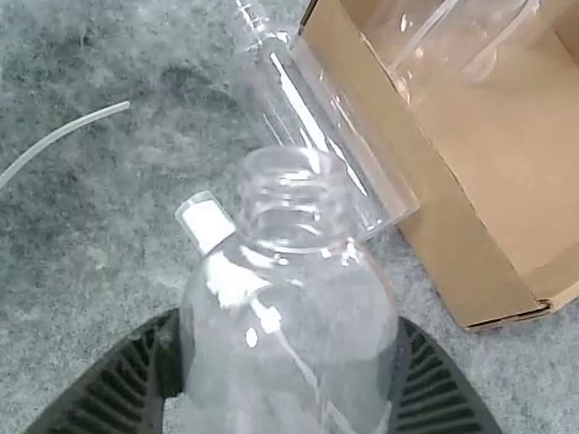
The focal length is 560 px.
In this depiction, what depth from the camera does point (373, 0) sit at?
24.6 centimetres

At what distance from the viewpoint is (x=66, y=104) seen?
0.230 m

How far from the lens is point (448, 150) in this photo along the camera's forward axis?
27.9 cm

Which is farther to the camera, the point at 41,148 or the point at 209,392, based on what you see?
the point at 41,148

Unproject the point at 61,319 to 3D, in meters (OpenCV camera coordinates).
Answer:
(-0.085, 0.038, 0.204)

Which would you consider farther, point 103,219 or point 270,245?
point 103,219

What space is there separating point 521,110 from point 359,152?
0.113 m

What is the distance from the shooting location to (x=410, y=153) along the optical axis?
22.7 centimetres

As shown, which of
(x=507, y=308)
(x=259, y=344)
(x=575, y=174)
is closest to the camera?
(x=259, y=344)

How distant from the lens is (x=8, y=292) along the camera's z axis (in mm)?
202

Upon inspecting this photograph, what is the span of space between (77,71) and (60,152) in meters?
0.038

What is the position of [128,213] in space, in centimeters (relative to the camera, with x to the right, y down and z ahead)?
(-6.5, -0.1, 22.3)

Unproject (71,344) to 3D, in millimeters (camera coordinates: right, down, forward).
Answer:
(-81, 47, 202)

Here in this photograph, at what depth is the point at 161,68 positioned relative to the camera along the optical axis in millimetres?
247

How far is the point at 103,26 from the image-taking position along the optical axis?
0.804ft

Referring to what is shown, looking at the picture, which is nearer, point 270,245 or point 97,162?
point 270,245

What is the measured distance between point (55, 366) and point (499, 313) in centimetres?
17.1

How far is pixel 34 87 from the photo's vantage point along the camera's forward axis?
22.8cm

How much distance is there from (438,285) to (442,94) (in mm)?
100

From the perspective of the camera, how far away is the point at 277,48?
250mm

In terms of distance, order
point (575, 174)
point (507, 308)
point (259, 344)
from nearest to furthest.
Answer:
point (259, 344)
point (507, 308)
point (575, 174)

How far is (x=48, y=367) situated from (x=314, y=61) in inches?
6.56
